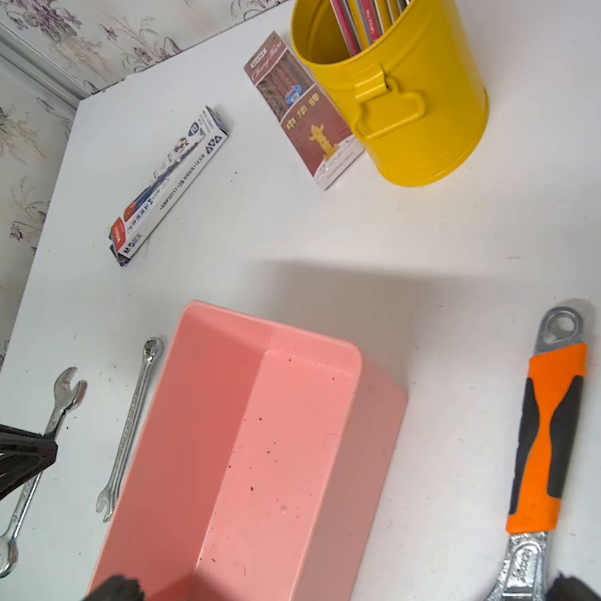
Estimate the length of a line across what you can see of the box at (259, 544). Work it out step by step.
Physical size ≈ 16.8 cm
Edge pixels: (118, 503), (356, 573)
Apparent size = sqrt((356 - 118)^2 + (573 - 503)^2) = 248 px
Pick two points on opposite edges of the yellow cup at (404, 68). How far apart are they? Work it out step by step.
Physical size ≈ 9.0 cm
Edge pixels: (328, 95), (468, 47)
Apparent size = sqrt((468 - 328)^2 + (95 - 47)^2) = 148 px
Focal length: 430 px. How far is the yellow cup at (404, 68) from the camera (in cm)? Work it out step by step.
Distance = focal length * physical size / apparent size = 430 * 9.0 / 148 = 26.1 cm
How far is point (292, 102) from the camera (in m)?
0.402
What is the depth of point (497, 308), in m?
0.270
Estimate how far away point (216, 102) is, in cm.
48.4
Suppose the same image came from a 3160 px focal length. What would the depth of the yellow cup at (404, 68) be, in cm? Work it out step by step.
Distance = focal length * physical size / apparent size = 3160 * 9.0 / 148 = 192.2 cm
